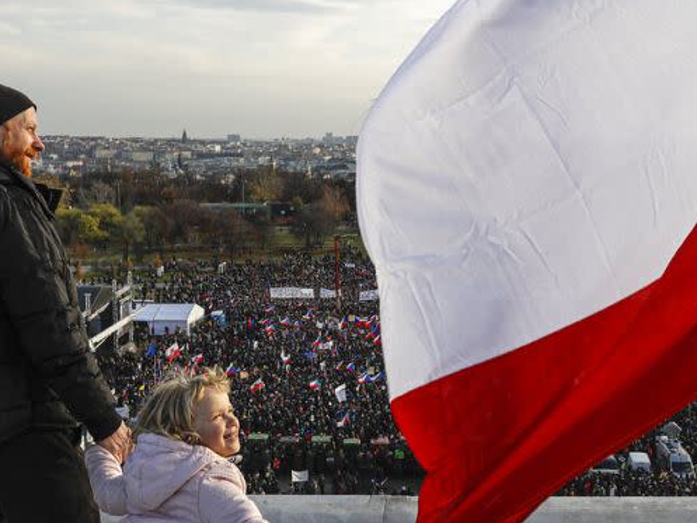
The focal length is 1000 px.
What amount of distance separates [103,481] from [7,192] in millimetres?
672

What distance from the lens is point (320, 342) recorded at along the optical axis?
2329 centimetres

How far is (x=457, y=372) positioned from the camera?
2.19 meters

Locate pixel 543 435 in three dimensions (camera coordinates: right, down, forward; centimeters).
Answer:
(42, 38, 214)

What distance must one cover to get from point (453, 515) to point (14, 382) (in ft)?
3.39

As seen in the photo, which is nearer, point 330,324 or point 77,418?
point 77,418

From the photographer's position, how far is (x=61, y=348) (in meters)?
2.26

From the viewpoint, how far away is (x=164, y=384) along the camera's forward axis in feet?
7.32

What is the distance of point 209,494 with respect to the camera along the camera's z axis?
2.06m

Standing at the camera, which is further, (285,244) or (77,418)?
(285,244)

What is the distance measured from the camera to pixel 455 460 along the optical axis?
7.21 feet

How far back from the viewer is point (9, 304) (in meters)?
2.27

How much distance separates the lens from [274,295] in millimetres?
30785

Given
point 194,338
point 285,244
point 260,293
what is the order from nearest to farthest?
point 194,338 → point 260,293 → point 285,244

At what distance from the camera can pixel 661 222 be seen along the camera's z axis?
2.10 metres

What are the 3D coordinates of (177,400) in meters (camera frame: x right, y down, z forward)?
(-0.36, 0.30, 2.16)

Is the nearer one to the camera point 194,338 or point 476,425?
point 476,425

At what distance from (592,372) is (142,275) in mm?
43323

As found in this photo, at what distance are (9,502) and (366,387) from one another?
16.6 metres

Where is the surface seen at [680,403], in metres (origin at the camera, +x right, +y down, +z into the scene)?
(0.69, 0.29, 2.03)

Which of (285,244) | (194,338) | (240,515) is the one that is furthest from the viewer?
(285,244)

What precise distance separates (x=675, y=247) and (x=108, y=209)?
167ft

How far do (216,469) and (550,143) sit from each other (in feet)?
3.25
